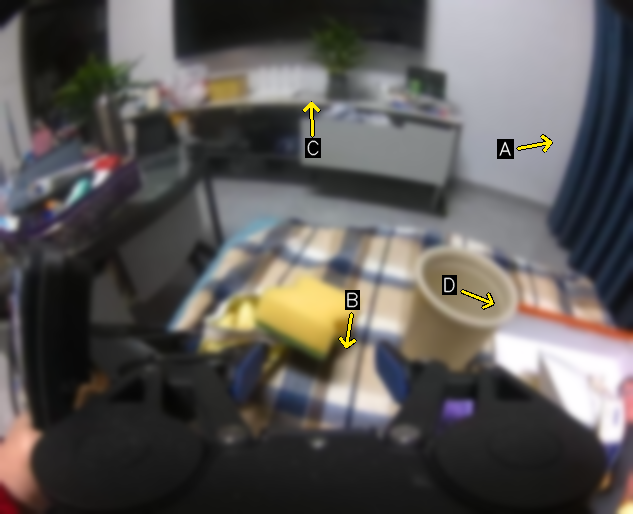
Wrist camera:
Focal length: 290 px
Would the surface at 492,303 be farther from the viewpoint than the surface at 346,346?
No

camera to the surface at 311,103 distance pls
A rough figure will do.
103 centimeters

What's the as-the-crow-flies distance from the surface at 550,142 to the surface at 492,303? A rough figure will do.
153 centimeters

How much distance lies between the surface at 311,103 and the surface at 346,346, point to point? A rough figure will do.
107 centimeters

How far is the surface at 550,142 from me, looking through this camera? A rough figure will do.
105 centimeters

